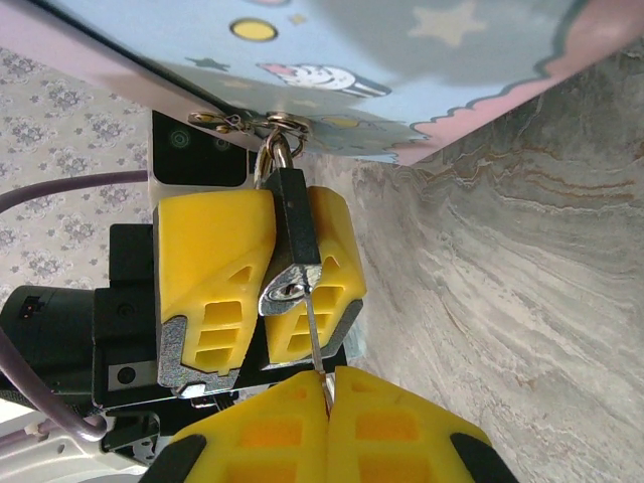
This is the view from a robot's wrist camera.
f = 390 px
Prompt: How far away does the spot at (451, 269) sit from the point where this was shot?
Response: The spot at (451, 269) has a depth from the camera of 207 mm.

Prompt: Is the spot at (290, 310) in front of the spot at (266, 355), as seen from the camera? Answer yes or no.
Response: yes

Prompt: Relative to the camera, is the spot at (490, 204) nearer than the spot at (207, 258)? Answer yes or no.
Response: no

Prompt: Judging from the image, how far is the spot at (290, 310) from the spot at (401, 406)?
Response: Going straight from the spot at (290, 310) to the spot at (401, 406) covers 44 mm.

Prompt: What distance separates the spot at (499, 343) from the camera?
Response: The image puts the spot at (499, 343) at a depth of 168 mm.

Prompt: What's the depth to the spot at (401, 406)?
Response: From the lens, the spot at (401, 406) is about 73 mm away.

